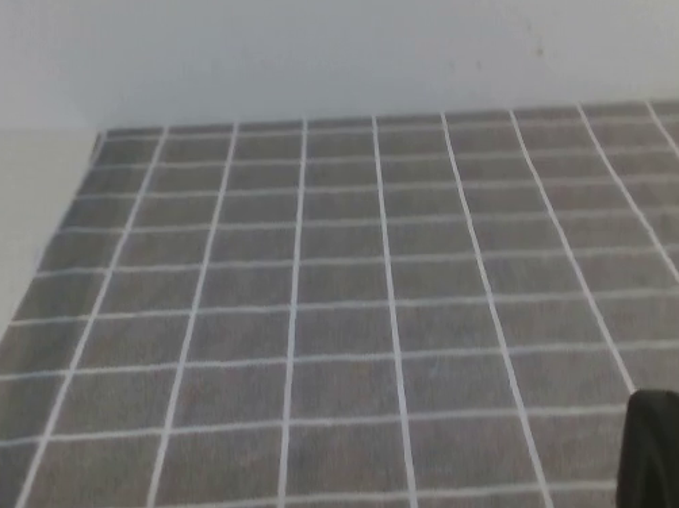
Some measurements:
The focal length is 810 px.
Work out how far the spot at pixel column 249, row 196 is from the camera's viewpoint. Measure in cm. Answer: 52.9 cm
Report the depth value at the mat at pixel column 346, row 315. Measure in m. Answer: 0.422 m
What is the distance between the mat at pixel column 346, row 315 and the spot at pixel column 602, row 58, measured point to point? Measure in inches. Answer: 13.1 in
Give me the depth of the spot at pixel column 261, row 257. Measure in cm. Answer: 46.9 cm
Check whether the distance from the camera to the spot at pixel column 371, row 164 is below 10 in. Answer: no
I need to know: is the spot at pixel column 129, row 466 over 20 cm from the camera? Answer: yes
